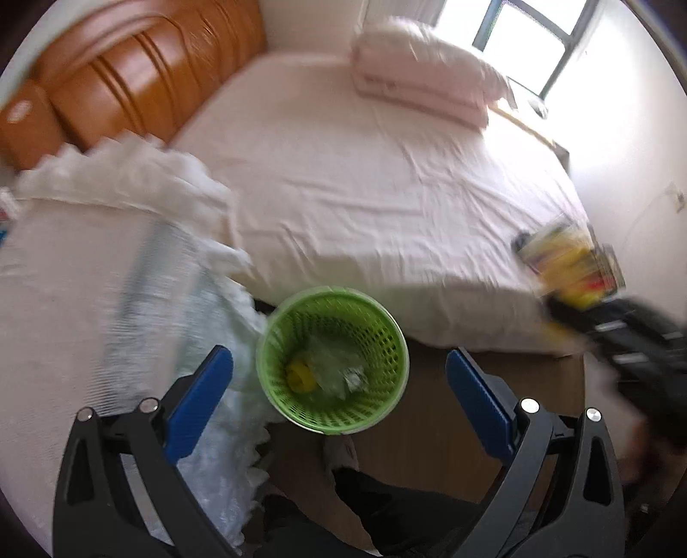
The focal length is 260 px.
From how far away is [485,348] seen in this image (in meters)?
0.745

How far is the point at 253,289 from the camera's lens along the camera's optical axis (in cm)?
54.9

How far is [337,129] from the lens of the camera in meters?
0.768

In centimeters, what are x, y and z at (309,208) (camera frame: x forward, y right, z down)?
(60.5, -6.8, -16.8)

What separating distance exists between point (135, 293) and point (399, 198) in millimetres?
637

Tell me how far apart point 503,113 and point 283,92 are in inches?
51.63

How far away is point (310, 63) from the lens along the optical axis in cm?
101.7

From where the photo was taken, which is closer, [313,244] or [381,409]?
[381,409]

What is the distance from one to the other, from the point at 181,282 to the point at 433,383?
1.008m

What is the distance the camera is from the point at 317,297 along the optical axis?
0.500 meters

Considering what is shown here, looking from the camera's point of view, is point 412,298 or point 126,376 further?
point 412,298

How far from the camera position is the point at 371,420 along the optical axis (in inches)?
15.82

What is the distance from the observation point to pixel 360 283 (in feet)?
1.814

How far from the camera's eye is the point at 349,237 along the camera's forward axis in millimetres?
585

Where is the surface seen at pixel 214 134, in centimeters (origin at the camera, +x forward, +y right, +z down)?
(68.3, -39.4, -46.4)

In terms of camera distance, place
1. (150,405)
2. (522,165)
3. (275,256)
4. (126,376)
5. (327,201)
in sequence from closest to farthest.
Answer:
(150,405), (126,376), (275,256), (327,201), (522,165)

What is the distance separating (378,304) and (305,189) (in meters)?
0.344

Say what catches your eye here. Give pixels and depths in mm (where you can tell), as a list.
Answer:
- round green perforated plastic basket (333,359): 612 mm
- white lace-edged cloth (129,241)
